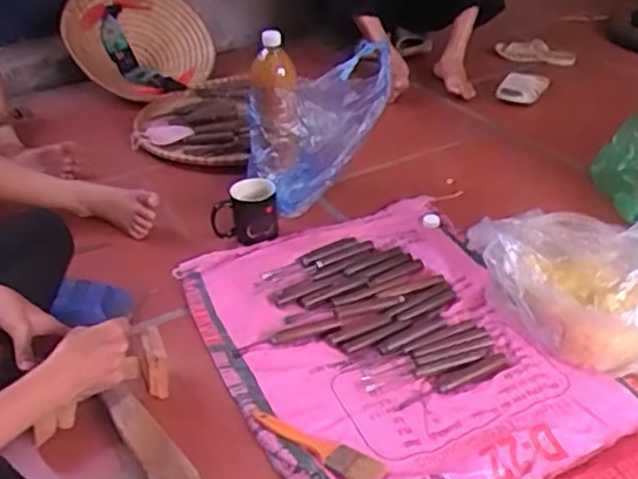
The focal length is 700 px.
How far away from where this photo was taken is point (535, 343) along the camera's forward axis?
0.98 metres

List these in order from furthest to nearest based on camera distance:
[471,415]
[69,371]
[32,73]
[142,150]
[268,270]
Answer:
[32,73], [142,150], [268,270], [471,415], [69,371]

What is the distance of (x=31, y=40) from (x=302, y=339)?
999mm

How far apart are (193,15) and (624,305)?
106.7cm

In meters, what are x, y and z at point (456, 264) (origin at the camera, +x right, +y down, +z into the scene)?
(0.219, 0.040, 1.126)

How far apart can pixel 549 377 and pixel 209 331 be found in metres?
0.47

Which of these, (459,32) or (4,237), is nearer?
(4,237)

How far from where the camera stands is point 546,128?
1507 mm

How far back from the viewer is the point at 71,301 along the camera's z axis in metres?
0.99

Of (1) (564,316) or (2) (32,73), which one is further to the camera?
(2) (32,73)

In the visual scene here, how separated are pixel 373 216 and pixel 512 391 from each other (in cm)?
42.7

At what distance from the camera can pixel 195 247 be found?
3.853 feet

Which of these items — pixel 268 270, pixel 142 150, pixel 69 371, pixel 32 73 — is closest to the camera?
pixel 69 371

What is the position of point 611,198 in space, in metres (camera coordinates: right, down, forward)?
(0.520, -0.072, 1.253)

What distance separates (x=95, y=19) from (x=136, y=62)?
169 millimetres

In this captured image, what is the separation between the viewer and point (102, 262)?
3.851ft

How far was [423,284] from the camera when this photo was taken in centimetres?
108.8

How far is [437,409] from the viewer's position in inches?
35.03

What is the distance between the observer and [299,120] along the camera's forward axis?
119.7cm

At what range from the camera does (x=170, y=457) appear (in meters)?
0.79

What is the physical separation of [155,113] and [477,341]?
926 millimetres

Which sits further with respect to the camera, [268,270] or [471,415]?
[268,270]

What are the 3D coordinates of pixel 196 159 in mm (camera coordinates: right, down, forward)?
(-240, -158, 1383)
